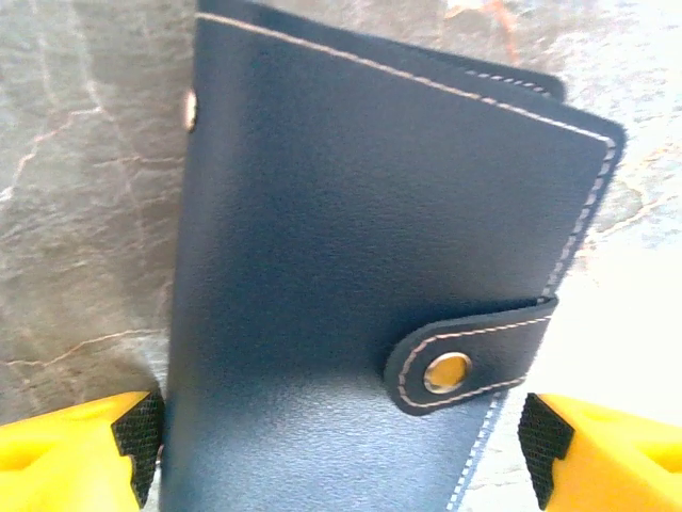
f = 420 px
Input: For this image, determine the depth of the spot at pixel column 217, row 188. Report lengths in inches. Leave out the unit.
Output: 2.4
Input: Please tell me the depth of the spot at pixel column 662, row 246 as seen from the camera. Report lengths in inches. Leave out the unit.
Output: 4.8
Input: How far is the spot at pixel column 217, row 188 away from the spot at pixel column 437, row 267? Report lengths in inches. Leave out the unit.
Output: 1.5
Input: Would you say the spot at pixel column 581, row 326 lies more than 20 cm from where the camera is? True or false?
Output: False.
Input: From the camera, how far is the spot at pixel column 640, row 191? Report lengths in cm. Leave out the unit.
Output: 11.1
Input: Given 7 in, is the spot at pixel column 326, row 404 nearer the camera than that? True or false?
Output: True.
